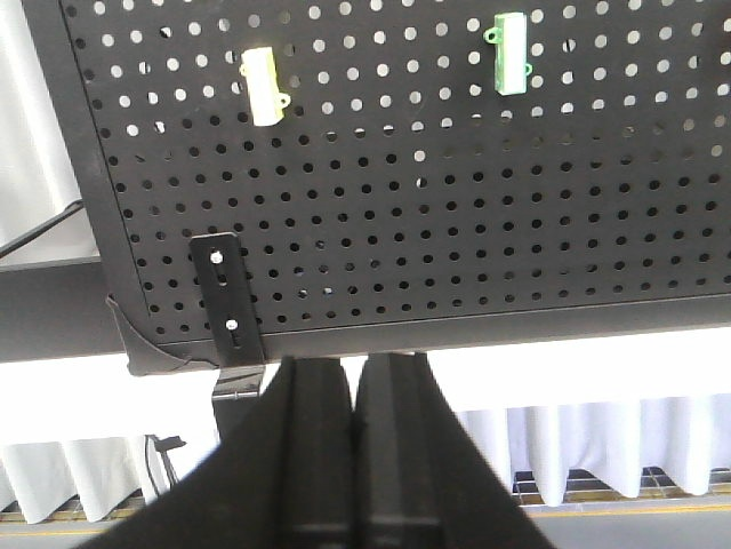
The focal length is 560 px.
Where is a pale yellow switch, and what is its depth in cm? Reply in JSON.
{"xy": [262, 86], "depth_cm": 29.4}
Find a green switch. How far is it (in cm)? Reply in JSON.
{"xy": [509, 52], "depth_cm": 27.9}
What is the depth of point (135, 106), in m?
0.316
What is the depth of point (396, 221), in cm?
33.5
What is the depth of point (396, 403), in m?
0.089
